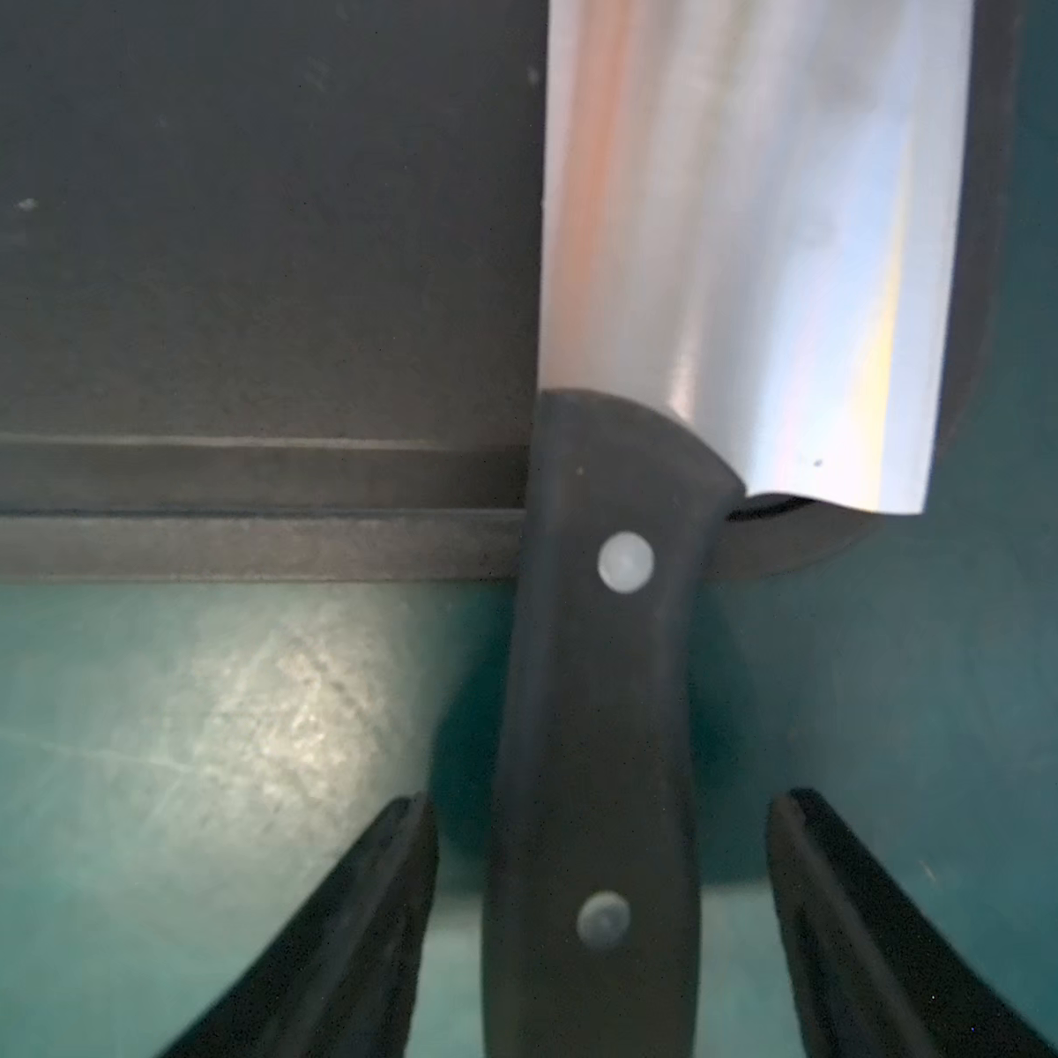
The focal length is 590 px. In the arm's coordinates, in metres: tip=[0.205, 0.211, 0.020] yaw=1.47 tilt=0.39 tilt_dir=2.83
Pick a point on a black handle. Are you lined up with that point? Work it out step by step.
Black handle: pixel (592, 894)
Going straight down, the gripper lands at: (617, 861)
Error right in the image ≈ -0.004 m
Error up in the image ≈ 0.004 m
Image right, in the arm's axes = (cos(yaw), sin(yaw)) = (cos(1.47), sin(1.47)) = (0.101, 0.995)
Image up, in the arm's axes = (-sin(yaw), cos(yaw)) = (-0.995, 0.101)
Move = error right × image right + error up × image up = -0.004 × (0.101, 0.995) + 0.004 × (-0.995, 0.101) = (-0.004, -0.004) m
Target = tip + move = (0.205, 0.211) + (-0.004, -0.004) = (0.201, 0.207) m
Length of the move = √((-0.004)² + (-0.004)²) = 0.006 m
Lined up (within 0.02 m)? 0.006 < 0.02, so yes
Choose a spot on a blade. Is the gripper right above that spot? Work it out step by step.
Blade: pixel (757, 130)
Going straight down, the gripper lands at: (617, 861)
Error right in the image ≈ 0.017 m
Error up in the image ≈ 0.100 m
Image right, in the arm's axes = (cos(yaw), sin(yaw)) = (cos(1.47), sin(1.47)) = (0.101, 0.995)
Image up, in the arm's axes = (-sin(yaw), cos(yaw)) = (-0.995, 0.101)
Move = error right × image right + error up × image up = 0.017 × (0.101, 0.995) + 0.100 × (-0.995, 0.101) = (-0.098, 0.027) m
Target = tip + move = (0.205, 0.211) + (-0.098, 0.027) = (0.107, 0.238) m
Length of the move = √((-0.098)² + 0.027²) = 0.102 m
Lined up (within 0.02 m)? 0.102 ≥ 0.02, so no
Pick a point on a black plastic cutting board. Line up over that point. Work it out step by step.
Black plastic cutting board: pixel (140, 251)
Going straight down, the gripper lands at: (617, 861)
Error right in the image ≈ -0.072 m
Error up in the image ≈ 0.088 m
Image right, in the arm's axes = (cos(yaw), sin(yaw)) = (cos(1.47), sin(1.47)) = (0.101, 0.995)
Image up, in the arm's axes = (-sin(yaw), cos(yaw)) = (-0.995, 0.101)
Move = error right × image right + error up × image up = -0.072 × (0.101, 0.995) + 0.088 × (-0.995, 0.101) = (-0.095, -0.063) m
Target = tip + move = (0.205, 0.211) + (-0.095, -0.063) = (0.110, 0.148) m
Length of the move = √((-0.095)² + (-0.063)²) = 0.114 m
Already lined up (within 0.02 m)? 0.114 ≥ 0.02, so no
